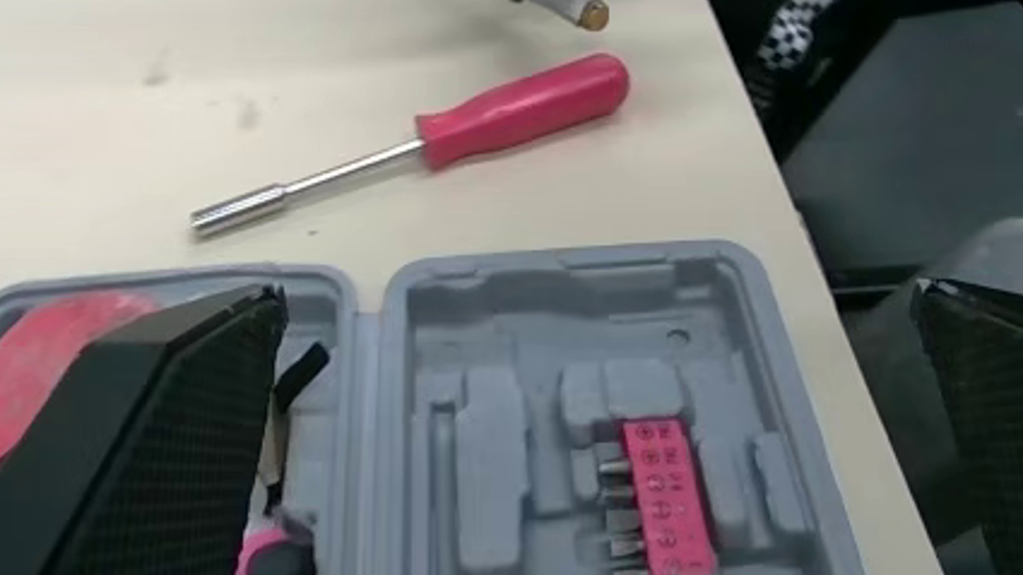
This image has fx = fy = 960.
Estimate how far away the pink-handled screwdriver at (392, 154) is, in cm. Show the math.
Physical span ≈ 16.9 cm
Edges: (191, 224), (626, 75)
Apparent span = √((626 − 191)² + (224 − 75)²) = 460 px
Depth = focal length × physical span ÷ apparent span = 960 × 16.9 ÷ 460 = 35.3 cm
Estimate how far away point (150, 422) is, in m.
0.069
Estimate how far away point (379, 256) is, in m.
0.332
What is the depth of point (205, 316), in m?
0.085
